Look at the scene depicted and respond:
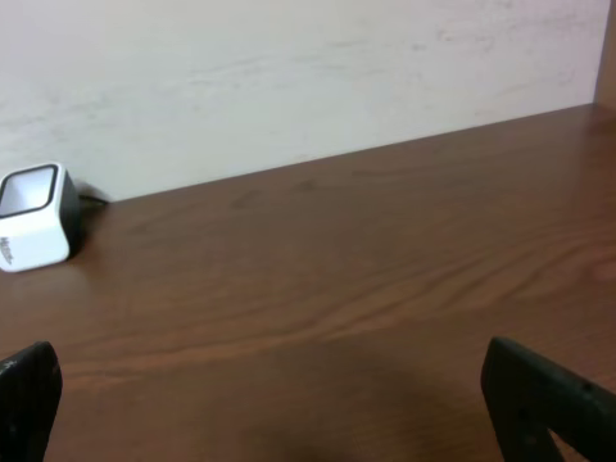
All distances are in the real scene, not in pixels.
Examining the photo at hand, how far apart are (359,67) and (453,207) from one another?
8.79 inches

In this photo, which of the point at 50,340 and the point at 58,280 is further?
the point at 58,280

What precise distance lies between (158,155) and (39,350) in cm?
50.2

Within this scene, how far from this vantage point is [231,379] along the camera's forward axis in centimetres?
28.8

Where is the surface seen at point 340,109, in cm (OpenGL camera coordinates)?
(4.2, 16.1, -56.0)

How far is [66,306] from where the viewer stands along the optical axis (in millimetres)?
380

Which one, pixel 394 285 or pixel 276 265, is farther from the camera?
pixel 276 265

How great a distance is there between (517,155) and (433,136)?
0.394 ft

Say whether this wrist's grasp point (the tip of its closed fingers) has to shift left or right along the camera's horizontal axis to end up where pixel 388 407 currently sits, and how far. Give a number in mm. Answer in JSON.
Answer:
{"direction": "right", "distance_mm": 58}

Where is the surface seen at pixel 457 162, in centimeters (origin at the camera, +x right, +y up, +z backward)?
(18.1, 8.4, -52.7)

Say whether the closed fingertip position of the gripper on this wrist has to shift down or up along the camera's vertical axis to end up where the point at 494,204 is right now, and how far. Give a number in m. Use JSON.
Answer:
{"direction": "up", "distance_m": 0.061}

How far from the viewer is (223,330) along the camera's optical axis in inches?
12.97

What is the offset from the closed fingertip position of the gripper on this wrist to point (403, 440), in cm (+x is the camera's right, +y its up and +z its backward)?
(6.3, -8.4, -14.5)

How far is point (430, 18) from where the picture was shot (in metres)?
0.524

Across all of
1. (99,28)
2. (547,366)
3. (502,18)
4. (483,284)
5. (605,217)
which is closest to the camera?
(547,366)

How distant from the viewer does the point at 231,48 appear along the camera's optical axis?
494mm

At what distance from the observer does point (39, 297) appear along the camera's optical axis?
39.8 cm

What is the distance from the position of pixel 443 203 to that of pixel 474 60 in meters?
0.235

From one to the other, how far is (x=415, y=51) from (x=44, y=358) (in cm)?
55.8

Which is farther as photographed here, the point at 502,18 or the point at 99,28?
the point at 502,18

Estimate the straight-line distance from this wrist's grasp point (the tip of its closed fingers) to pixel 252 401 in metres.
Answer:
0.195

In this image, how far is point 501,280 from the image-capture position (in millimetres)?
342

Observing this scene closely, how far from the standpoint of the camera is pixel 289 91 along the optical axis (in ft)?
1.752

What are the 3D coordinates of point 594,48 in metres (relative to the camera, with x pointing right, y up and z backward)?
(0.378, 0.243, -0.588)

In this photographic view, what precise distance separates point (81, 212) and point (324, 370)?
39.9cm

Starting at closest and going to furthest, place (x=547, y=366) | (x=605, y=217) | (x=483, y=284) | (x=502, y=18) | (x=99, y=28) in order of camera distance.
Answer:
(x=547, y=366)
(x=483, y=284)
(x=605, y=217)
(x=99, y=28)
(x=502, y=18)

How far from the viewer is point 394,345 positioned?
29.8 centimetres
